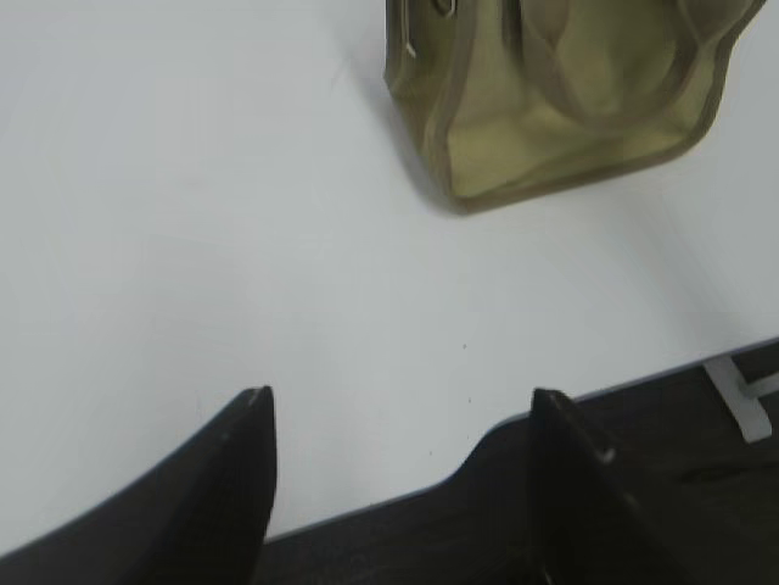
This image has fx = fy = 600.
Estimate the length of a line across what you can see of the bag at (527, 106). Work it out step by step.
Physical span ≈ 24.6 cm
Endpoints: (394, 106), (718, 106)
Span in pixels = 718 − 394 = 324 px
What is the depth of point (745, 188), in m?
0.482
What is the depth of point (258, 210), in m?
0.444
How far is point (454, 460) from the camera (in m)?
0.360
